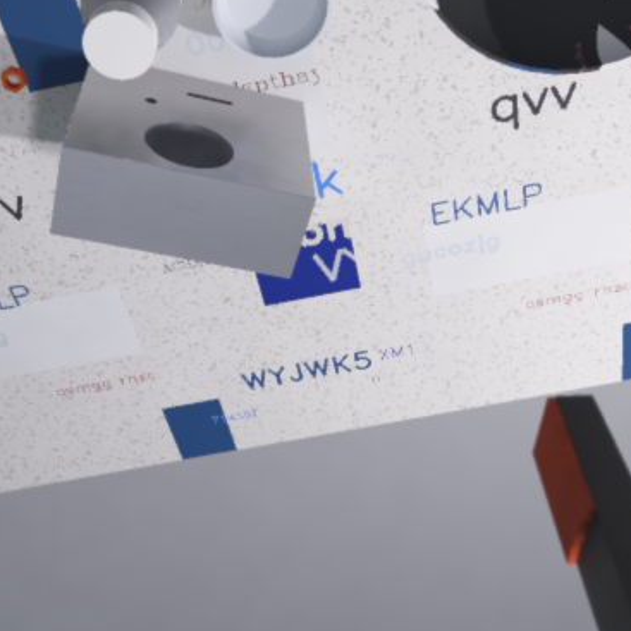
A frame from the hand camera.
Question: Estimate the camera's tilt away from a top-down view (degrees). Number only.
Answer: 40

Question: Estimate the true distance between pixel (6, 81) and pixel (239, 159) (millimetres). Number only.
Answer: 160

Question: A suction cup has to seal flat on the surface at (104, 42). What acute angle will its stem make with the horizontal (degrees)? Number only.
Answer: 90

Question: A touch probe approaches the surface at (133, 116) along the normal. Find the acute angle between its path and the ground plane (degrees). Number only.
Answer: 0

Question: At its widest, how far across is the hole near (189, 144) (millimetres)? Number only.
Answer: 47

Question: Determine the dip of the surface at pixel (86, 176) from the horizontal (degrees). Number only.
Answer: 0

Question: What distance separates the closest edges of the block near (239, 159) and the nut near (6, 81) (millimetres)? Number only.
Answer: 35

